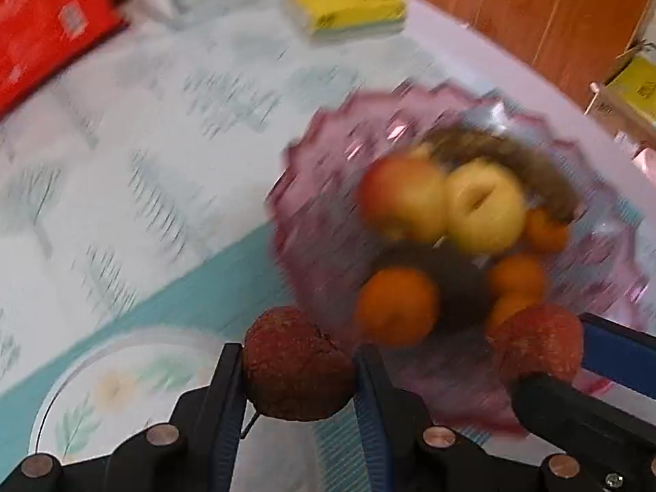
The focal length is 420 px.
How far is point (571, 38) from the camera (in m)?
1.281
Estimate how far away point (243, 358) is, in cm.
10.9
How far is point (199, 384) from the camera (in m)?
0.262
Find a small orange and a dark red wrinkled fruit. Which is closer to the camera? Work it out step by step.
Small orange: at (400, 298), depth ≈ 21.6 cm
Dark red wrinkled fruit: at (297, 375), depth ≈ 10.2 cm
Compare the depths: 10.2 < 21.6
Closer to the camera: dark red wrinkled fruit
